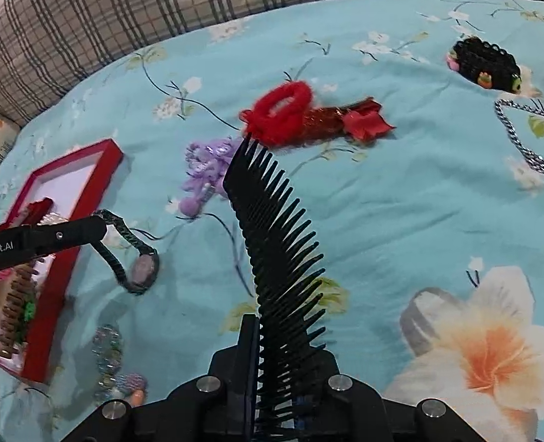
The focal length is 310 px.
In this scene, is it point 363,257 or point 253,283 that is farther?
point 253,283

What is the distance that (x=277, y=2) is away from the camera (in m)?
0.382

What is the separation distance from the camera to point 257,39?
35.5 centimetres

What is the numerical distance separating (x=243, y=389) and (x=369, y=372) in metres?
0.074

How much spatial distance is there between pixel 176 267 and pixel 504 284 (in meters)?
0.218

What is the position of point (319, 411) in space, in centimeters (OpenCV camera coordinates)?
(1.3, 4.9, 6.9)

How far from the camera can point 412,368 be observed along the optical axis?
0.114m

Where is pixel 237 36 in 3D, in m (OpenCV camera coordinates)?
(-0.047, -0.258, 0.374)

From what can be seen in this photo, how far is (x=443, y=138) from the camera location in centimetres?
18.5

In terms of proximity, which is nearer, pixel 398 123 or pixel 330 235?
pixel 330 235

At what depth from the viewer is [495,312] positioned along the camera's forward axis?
0.113 metres

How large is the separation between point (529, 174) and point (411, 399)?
0.506 ft

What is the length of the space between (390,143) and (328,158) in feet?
0.151

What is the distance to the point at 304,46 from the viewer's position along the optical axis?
0.311 m

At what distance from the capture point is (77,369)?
0.647 feet

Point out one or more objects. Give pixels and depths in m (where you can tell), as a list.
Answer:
- watch (143,268): 0.239 m
- comb (279,261)

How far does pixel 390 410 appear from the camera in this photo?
0.067 m

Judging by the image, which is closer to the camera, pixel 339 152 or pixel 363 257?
pixel 363 257
